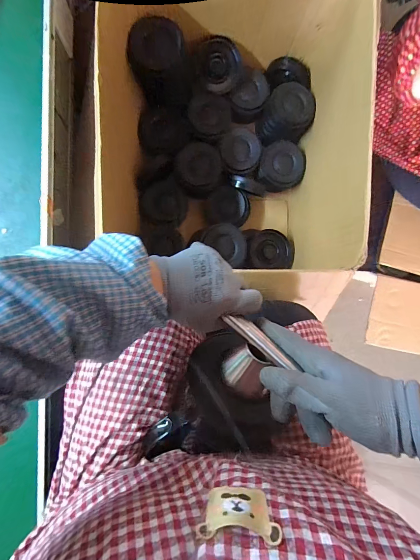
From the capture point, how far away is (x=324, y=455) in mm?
348

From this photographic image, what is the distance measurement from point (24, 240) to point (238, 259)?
0.45m

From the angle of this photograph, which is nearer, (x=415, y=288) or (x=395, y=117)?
(x=395, y=117)

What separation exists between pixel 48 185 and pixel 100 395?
1.049ft

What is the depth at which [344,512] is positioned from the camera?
0.20 m

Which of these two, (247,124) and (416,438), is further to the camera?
(247,124)

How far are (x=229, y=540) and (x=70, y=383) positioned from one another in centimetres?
29.5

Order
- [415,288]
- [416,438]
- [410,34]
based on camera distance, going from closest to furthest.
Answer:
[416,438] → [410,34] → [415,288]

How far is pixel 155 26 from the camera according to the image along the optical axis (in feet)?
2.14

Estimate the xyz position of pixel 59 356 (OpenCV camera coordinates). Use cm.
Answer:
(-9.5, 4.8, 17.9)

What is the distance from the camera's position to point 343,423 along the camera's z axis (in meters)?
0.21

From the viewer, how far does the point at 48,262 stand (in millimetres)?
187

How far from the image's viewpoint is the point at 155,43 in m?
0.67

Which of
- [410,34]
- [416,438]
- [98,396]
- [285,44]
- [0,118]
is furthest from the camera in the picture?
[285,44]

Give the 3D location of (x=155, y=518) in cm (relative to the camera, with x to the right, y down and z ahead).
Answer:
(-3.6, 15.7, 18.6)

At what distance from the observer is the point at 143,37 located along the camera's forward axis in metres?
0.66

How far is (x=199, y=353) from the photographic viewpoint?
15.24 inches

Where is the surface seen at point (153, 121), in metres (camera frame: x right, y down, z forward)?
(-0.148, -0.413, 0.741)

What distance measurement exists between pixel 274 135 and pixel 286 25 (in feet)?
0.81

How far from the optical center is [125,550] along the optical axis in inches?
6.48

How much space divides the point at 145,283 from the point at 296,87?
75.6cm

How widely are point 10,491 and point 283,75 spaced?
43.11 inches

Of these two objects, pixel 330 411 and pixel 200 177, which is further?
pixel 200 177
